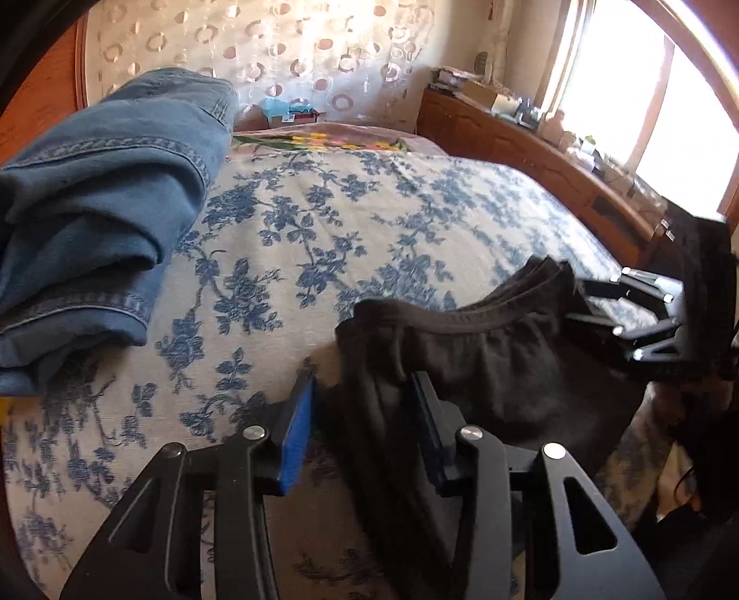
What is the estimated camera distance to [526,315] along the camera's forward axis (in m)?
0.162

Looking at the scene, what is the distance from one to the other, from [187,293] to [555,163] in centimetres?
158.3

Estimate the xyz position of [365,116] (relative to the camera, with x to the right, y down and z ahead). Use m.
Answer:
(0.025, -1.395, 1.710)

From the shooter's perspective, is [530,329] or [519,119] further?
[519,119]

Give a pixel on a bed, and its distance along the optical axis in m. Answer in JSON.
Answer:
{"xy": [370, 222], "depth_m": 0.226}

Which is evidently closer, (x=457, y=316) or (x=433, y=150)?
(x=457, y=316)

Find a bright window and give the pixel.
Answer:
[670, 106]

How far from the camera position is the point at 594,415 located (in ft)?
0.414

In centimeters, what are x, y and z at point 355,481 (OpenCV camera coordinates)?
(-0.3, 7.4, 10.8)

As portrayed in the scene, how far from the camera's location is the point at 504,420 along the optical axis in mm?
122

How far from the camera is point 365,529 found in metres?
0.095

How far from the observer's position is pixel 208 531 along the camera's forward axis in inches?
3.15

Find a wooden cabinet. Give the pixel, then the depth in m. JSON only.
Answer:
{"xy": [531, 153], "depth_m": 1.155}

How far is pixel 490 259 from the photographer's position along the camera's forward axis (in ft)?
0.736

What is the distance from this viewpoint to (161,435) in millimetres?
102

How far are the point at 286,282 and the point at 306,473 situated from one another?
111 millimetres

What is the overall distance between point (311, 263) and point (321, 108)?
1965mm

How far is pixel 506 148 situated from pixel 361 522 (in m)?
1.765

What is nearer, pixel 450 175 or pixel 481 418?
pixel 481 418

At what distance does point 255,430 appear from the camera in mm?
74
